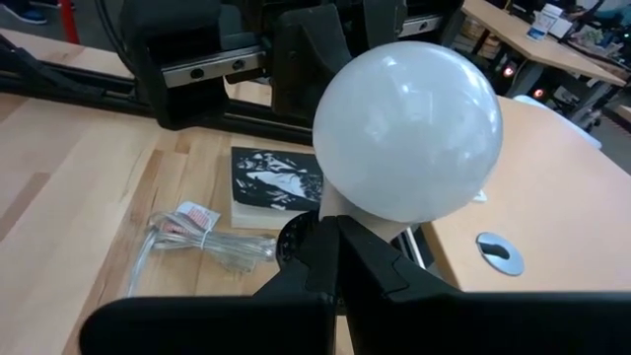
Which is the far one, pixel x=176, y=264 or pixel x=422, y=289? pixel x=176, y=264
If I'm looking through this camera, how far away is pixel x=31, y=75? (Unit: cm) Round it. 46 cm
In terms of distance from the camera, does pixel x=270, y=171 exceed pixel x=203, y=290? yes
What's the depth to pixel x=185, y=277? (Unit: cm) Round it. 33 cm
